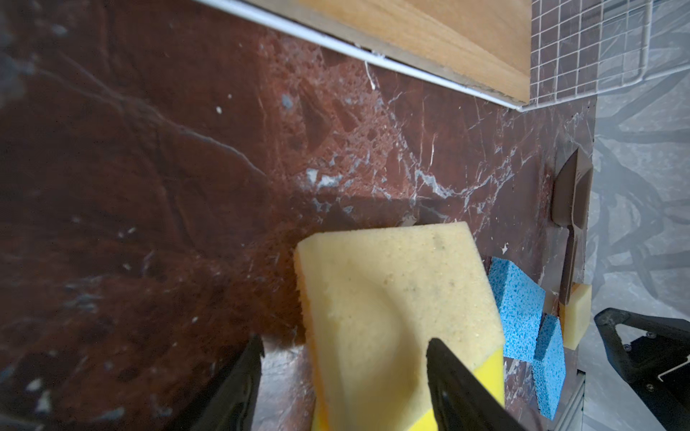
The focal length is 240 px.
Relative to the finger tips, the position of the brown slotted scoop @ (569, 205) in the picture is higher.
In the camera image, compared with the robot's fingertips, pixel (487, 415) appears lower.
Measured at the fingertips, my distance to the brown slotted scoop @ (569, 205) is 0.375 m.
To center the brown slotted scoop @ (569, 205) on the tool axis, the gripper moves 0.298 m to the right and 0.044 m down.
